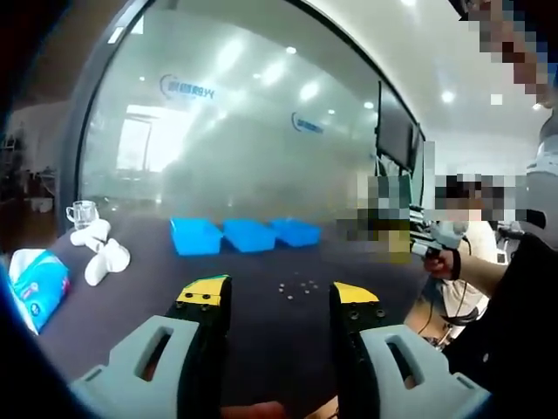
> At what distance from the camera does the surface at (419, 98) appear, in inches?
68.7 in.
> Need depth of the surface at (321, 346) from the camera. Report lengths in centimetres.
17.9 cm.
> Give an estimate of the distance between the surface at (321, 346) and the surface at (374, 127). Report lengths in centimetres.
168.3 cm.
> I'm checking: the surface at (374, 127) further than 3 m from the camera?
No.
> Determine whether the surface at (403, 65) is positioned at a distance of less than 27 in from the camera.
No.
